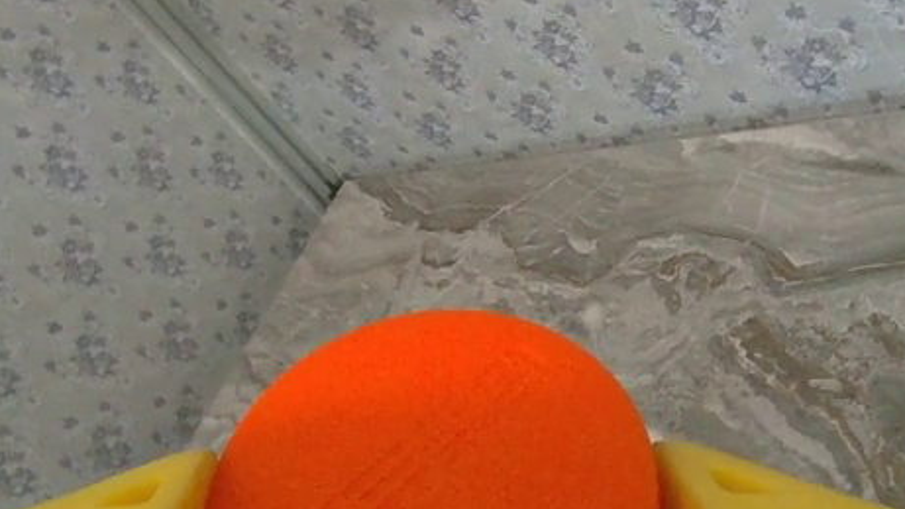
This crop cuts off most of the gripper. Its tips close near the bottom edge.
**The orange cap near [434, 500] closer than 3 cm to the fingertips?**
yes

